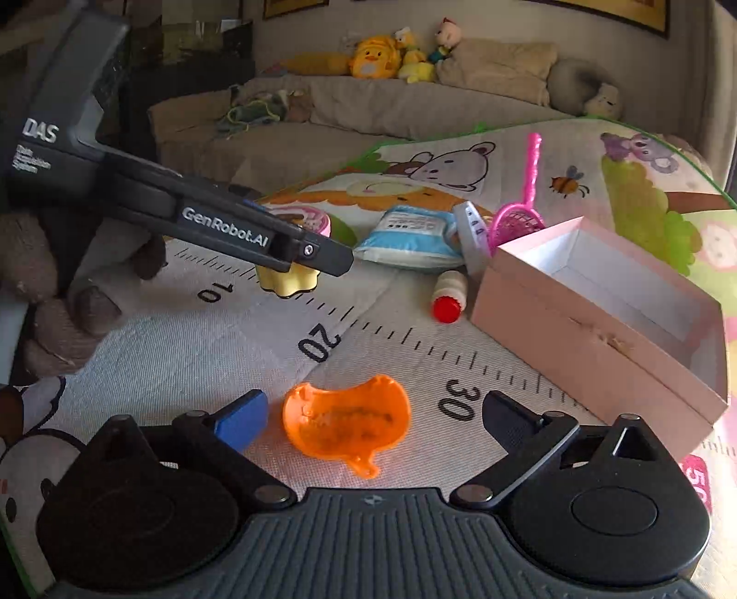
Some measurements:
Looking at this photo, what's the depth of point [411, 220]? [centimetres]

31.0

What's the range from the camera to point [248, 143]? [centimetres]

119.7

How far back from the lens is point [638, 407]? [centimetres]

16.5

